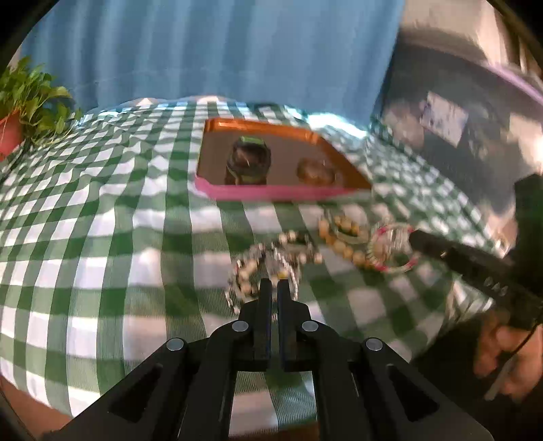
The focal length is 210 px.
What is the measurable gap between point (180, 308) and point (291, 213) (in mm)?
148

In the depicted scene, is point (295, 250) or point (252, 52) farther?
point (252, 52)

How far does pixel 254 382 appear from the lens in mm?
105

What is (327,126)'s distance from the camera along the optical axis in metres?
0.565

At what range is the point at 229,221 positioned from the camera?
0.198 meters

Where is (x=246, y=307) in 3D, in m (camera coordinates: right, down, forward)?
(-0.012, 0.036, 0.092)

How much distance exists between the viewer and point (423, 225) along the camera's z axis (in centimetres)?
26.2

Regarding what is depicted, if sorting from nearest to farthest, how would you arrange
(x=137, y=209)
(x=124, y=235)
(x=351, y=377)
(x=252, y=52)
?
(x=351, y=377)
(x=124, y=235)
(x=137, y=209)
(x=252, y=52)

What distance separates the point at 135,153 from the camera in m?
0.254

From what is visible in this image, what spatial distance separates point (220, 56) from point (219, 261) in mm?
569

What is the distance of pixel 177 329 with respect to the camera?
11.8cm

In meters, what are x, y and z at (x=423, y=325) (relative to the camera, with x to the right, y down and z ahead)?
(0.148, 0.093, 0.147)

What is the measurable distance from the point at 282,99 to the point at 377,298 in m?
0.557

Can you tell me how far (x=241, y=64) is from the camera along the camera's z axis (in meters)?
0.420

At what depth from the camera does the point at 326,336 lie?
6.7 cm

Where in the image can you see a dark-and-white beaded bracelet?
(262, 268)

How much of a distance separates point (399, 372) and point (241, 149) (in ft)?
0.887

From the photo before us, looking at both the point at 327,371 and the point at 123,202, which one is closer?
the point at 327,371

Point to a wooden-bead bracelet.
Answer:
(343, 237)
